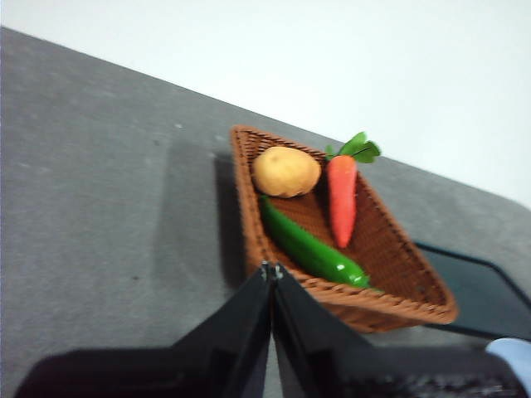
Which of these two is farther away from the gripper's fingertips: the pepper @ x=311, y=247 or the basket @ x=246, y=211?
the pepper
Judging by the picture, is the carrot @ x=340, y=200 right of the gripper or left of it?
right
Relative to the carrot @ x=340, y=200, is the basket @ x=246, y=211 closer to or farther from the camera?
closer
